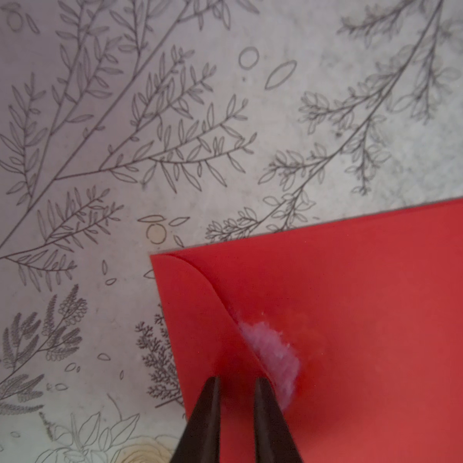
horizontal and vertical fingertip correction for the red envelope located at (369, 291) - 4.0 centimetres to the right, 3.7 centimetres up
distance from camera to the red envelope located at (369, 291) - 8.2 centimetres
